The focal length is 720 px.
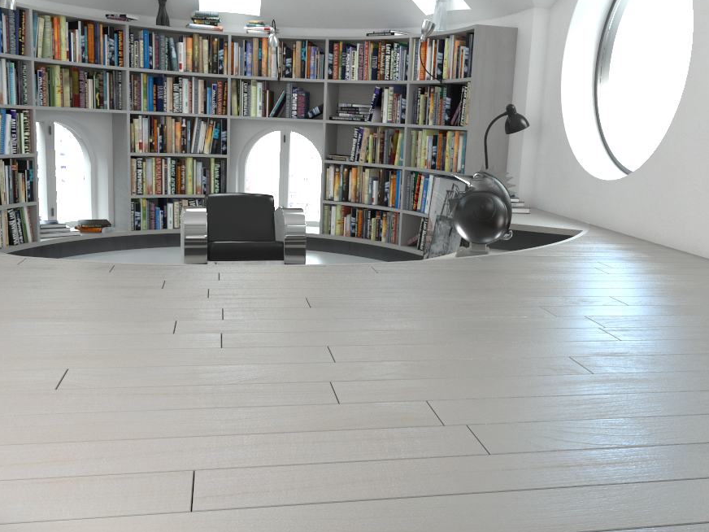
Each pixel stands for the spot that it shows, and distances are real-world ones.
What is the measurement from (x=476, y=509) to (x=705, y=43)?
128 inches

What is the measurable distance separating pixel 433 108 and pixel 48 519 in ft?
18.1

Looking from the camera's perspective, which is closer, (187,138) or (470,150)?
(470,150)

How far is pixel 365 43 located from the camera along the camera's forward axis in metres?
6.62

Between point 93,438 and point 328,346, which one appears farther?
point 328,346

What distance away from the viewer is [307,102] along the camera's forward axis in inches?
279

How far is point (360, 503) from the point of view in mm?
1131

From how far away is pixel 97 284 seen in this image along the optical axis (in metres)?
2.47

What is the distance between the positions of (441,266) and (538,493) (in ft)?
6.24

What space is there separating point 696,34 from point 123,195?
507cm

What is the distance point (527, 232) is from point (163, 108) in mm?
3920

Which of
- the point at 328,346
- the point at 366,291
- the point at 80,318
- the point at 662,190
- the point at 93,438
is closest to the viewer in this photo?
the point at 93,438

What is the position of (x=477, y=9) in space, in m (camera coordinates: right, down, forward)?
(1.02, -2.12, 5.89)

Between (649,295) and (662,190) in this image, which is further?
(662,190)

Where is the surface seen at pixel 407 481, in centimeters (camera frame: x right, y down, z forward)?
(9, 36, 120)

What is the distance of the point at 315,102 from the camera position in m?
7.21

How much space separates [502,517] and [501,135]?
192 inches

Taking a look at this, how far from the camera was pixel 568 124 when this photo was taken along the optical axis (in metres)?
5.05

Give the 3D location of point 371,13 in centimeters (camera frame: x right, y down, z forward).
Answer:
(16, -236, 670)

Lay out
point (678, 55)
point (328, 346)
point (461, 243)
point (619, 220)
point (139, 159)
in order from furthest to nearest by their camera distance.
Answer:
point (678, 55)
point (139, 159)
point (461, 243)
point (619, 220)
point (328, 346)

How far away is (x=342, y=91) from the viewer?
7.11 meters

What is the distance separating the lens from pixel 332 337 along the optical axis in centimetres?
198

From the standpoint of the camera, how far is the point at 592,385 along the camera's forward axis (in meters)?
1.69
